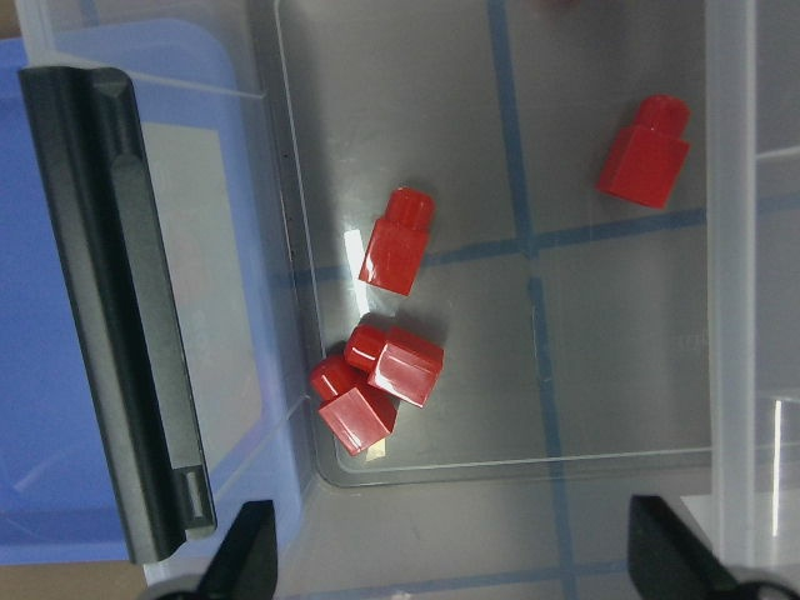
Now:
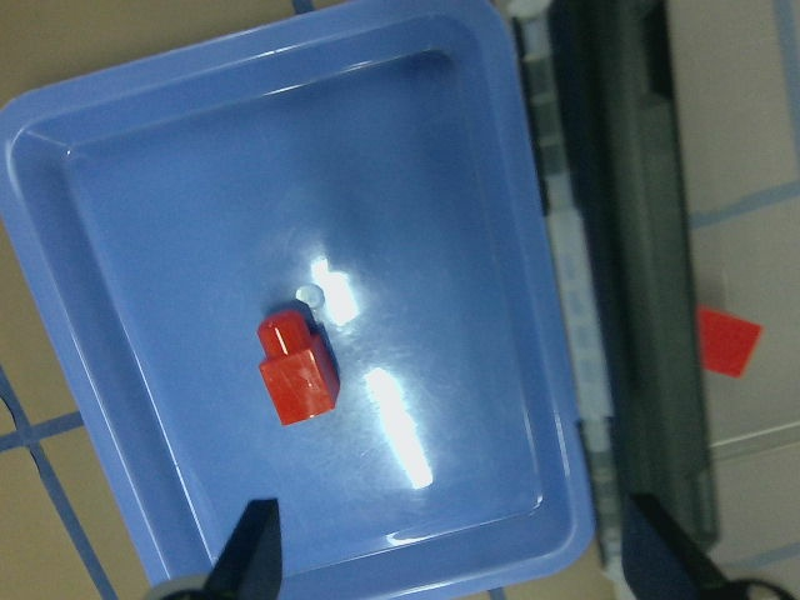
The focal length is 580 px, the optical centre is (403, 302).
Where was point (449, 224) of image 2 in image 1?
hidden
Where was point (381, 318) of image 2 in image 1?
hidden
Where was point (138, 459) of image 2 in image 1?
out of view
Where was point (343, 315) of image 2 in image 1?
hidden
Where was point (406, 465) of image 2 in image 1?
hidden
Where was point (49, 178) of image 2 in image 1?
out of view
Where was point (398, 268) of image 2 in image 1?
hidden
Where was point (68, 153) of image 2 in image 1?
out of view
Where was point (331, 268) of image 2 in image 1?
hidden
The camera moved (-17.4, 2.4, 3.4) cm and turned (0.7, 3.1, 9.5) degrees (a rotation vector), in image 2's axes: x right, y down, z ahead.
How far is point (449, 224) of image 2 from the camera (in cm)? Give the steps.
Match in image 1: hidden, so can't triangulate
Depth by eye ≈ 31.9 cm
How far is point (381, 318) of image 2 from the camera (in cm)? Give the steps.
Match in image 1: hidden, so can't triangulate
Depth by eye ≈ 33.1 cm
